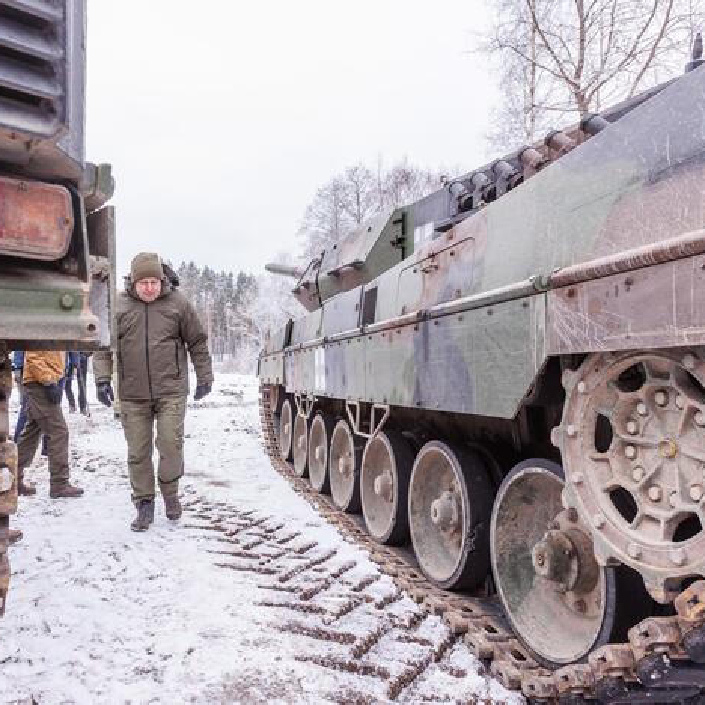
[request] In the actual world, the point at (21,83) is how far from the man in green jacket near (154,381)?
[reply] about 3.26 m
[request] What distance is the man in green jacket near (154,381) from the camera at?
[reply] about 4.79 m
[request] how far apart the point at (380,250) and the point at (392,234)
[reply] about 0.15 m
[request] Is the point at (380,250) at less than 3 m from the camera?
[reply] no
